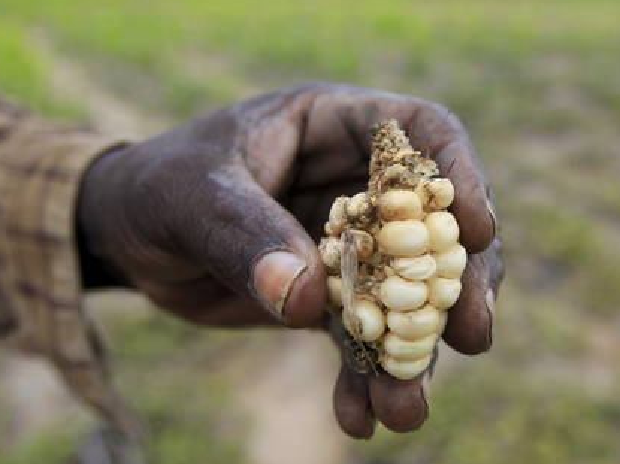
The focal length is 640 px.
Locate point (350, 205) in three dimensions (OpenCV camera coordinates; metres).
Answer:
(0.07, -0.04, 1.01)

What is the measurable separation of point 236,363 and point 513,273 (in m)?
2.04

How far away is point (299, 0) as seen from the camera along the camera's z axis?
53.6ft

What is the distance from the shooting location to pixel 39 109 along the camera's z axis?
728 cm

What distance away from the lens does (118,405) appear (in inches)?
62.2

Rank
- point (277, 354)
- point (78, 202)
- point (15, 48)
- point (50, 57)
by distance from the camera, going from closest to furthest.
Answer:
1. point (78, 202)
2. point (277, 354)
3. point (15, 48)
4. point (50, 57)

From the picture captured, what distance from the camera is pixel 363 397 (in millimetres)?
1039

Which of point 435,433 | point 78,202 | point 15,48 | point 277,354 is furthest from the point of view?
point 15,48

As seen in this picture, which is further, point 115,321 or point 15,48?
point 15,48

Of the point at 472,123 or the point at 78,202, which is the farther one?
the point at 472,123

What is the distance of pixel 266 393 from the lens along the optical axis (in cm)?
352

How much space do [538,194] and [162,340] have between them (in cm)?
351

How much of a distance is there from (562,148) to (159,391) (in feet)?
16.6

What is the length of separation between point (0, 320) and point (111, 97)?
7.89m

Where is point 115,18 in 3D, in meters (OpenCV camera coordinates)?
(-4.08, -4.51, 13.44)

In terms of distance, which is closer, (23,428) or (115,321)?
(23,428)

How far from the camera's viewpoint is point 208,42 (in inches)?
450

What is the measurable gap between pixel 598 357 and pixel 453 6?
14177 mm

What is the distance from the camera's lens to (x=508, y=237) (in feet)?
16.0

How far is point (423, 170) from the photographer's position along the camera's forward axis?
0.99 m

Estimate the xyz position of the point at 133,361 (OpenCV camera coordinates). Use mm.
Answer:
(-992, 730, 3721)

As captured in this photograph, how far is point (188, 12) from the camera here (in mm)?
14433

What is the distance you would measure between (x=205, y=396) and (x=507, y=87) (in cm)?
665
